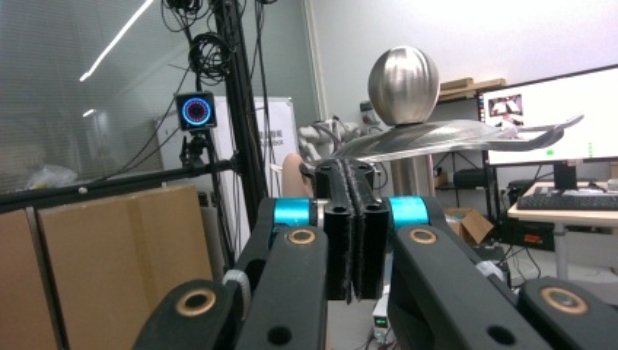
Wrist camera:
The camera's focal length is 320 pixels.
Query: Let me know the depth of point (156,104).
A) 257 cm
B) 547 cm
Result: A
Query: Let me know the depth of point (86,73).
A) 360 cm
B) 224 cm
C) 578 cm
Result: B
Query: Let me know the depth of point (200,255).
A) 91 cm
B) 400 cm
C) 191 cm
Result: C
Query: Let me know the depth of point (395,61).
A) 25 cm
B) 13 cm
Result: B
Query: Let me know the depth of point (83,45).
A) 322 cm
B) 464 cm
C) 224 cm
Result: C
